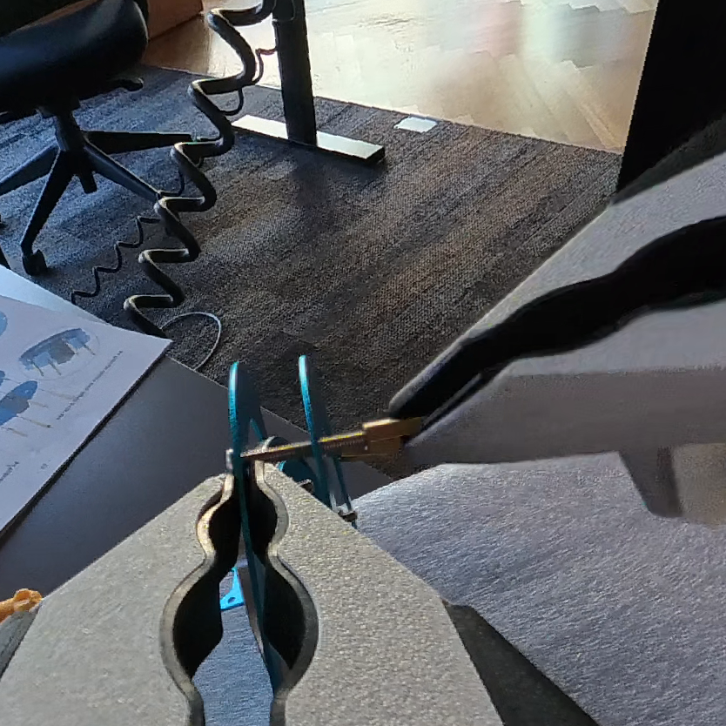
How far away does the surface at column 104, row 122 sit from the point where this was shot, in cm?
About 272.1 cm
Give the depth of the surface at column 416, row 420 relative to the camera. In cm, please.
About 15.6 cm
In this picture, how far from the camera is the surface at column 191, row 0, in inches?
About 134.1 in
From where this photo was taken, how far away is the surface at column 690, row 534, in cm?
About 26.1 cm
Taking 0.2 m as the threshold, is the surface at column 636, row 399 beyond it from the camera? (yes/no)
No
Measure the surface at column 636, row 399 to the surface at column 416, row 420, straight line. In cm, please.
About 4.2 cm
